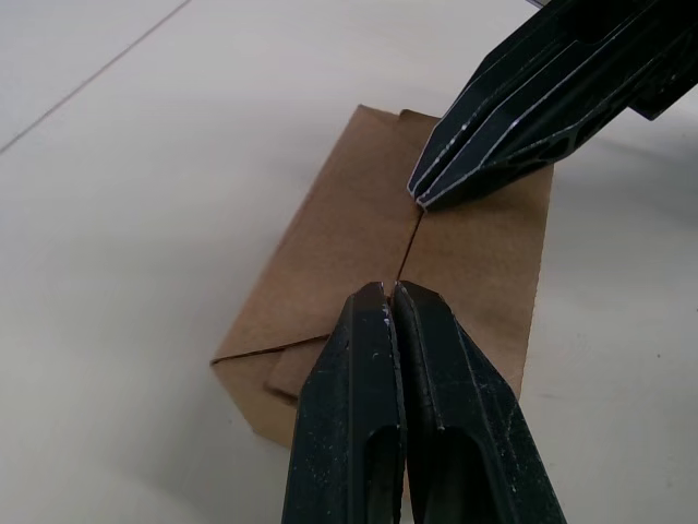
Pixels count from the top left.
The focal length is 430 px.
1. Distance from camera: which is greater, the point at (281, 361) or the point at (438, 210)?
The point at (438, 210).
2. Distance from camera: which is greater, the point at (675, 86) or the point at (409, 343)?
The point at (675, 86).
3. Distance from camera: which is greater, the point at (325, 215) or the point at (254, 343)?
The point at (325, 215).
